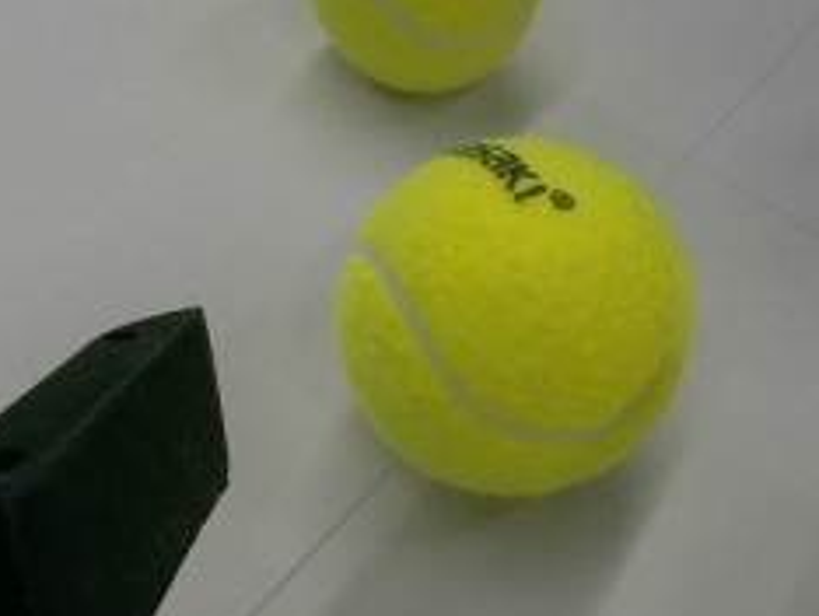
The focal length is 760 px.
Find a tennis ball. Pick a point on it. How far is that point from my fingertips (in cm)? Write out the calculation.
Where the fingertips would meet: at (533, 380), depth ≈ 10.8 cm
Tennis ball: at (512, 299), depth ≈ 11.4 cm
Ahead = object depth − fingertip depth = 11.4 − 10.8 = 0.6 cm
Right of the fingertips ≈ -0.3 cm
Down from the fingertips ≈ -1.2 cm
Distance = √(ahead² + right² + down²) = √(0.6² + (-0.3)² + (-1.2)²) = 1.4 cm
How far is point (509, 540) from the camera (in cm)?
15.9
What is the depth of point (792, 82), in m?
0.27
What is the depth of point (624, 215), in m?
0.12
